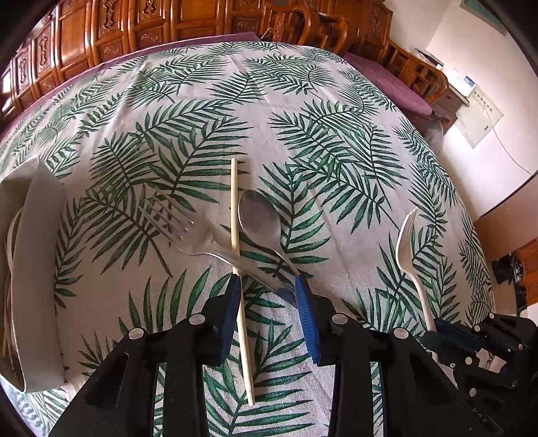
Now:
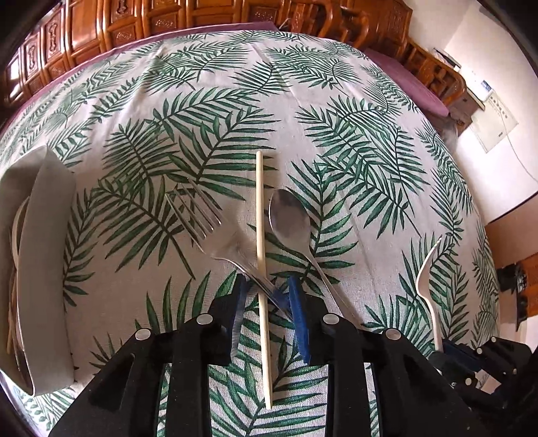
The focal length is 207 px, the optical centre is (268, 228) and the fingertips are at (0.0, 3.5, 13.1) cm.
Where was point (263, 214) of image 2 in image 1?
[236, 215]
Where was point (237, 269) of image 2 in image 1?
[211, 267]
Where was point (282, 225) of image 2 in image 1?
[251, 224]
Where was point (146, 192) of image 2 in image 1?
[129, 200]
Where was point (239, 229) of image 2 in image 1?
[213, 230]
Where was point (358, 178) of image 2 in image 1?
[330, 177]
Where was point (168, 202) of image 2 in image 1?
[148, 208]
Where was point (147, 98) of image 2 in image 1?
[130, 112]
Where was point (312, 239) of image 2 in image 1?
[283, 236]
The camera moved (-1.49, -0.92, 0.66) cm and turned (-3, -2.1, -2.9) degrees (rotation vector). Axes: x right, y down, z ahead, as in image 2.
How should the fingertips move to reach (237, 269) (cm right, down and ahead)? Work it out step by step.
Match in image 1: (211, 267)
Lens distortion: too large to triangulate
Depth ≈ 13.2 cm
Right of the camera = (x − centre x) × depth / focal length = (237 − 268) × 13.2 / 207 = -2.0 cm
Down from the camera = (y − centre y) × depth / focal length = (269 − 228) × 13.2 / 207 = 2.6 cm
Offset = (right, down, depth) − fingertips = (-2.0, 2.6, 13.2) − (0.0, 3.5, 13.1) = (-2.0, -0.9, 0.1) cm
Between the fingers? maybe
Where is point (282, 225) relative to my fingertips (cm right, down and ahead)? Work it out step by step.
Match in image 1: (251, 224)
Lens distortion: small
Without the rotation = (251, 224) rotated by (3, 2.1, 2.9) degrees = (259, 212)
Parallax in x = 259 − 282 = -23 px
Pixels from centre = 259 − 268 = -9 px
Depth = (focal length × move right − pixels from centre × move ahead) / parallax = (207 × (-1.49) − (-9) × 0.66) / (-23) = (-308.43 − (-5.94)) / (-23) = -302.49 / (-23) = 13.2 cm
Right of the camera = (x − centre x) × depth / focal length = (282 − 268) × 13.2 / 207 = 0.9 cm
Down from the camera = (y − centre y) × depth / focal length = (225 − 228) × 13.2 / 207 = -0.2 cm
Offset = (right, down, depth) − fingertips = (0.9, -0.2, 13.2) − (0.0, 3.5, 13.1) = (0.9, -3.7, 0.1) cm
Between the fingers? no
